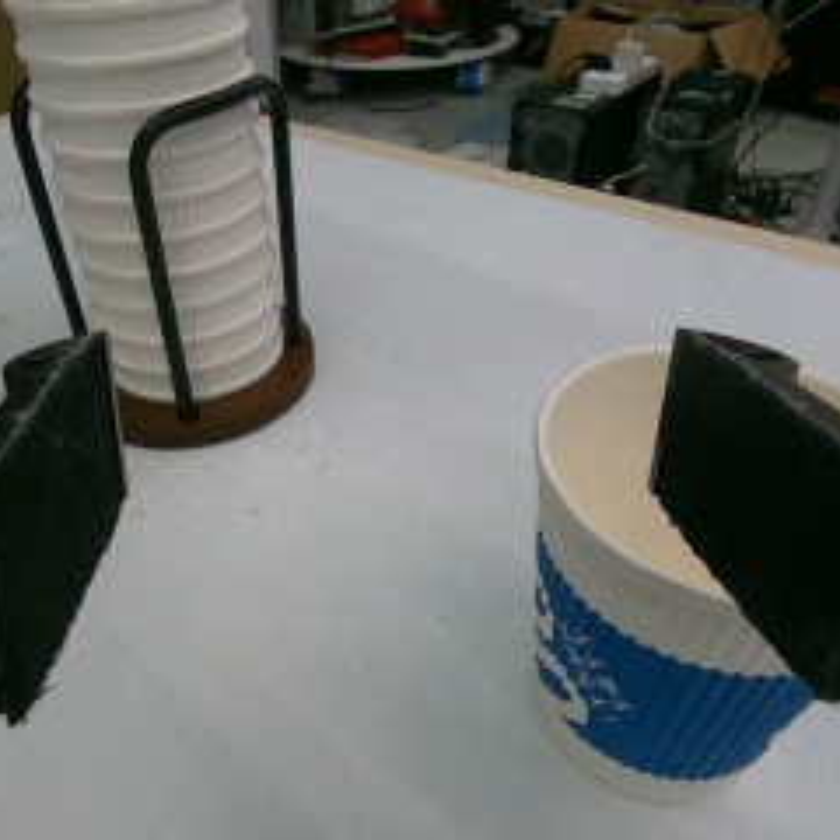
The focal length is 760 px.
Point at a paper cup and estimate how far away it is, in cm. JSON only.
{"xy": [670, 694], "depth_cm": 15.1}
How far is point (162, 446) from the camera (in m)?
0.300
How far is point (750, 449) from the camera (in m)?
0.092
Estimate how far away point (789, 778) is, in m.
0.190
